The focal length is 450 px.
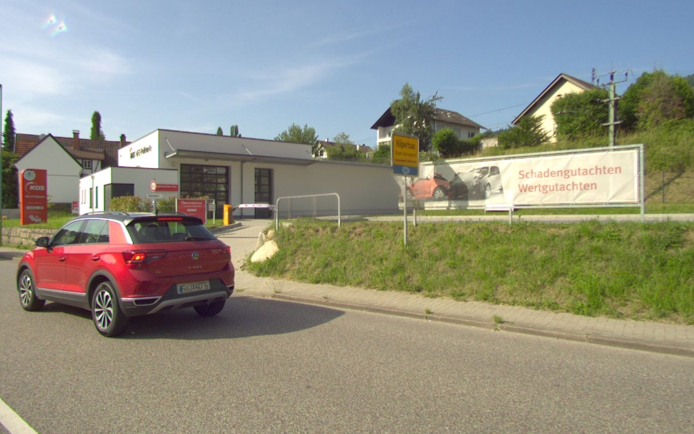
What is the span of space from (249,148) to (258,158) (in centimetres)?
103

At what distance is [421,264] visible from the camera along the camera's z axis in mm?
8653

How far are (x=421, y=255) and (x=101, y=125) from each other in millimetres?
76349

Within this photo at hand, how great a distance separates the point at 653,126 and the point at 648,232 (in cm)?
4180

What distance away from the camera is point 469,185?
919 centimetres

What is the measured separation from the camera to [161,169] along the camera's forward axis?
100ft

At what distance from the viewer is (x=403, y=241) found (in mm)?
9374

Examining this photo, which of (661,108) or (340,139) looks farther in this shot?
(340,139)

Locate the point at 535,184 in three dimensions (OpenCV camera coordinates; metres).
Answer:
(3.44, -0.58, 8.56)

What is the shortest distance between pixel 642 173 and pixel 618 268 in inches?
69.9

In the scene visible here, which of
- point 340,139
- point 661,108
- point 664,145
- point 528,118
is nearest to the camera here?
point 664,145

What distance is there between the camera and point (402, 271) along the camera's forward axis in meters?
8.69

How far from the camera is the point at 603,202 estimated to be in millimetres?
8021

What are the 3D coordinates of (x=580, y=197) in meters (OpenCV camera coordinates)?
(4.04, -0.33, 8.20)

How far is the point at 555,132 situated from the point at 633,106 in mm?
6865

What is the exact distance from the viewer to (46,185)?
23.9 meters

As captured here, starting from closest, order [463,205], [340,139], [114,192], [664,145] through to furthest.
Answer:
[463,205] < [114,192] < [664,145] < [340,139]

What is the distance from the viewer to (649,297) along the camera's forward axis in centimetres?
639

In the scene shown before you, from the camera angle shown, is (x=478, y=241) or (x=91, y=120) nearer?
(x=478, y=241)

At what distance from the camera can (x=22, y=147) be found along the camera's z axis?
51234 mm

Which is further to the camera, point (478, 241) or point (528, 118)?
point (528, 118)

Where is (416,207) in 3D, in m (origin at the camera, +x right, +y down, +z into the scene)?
(1.48, -0.20, 9.85)

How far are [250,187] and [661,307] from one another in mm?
31100
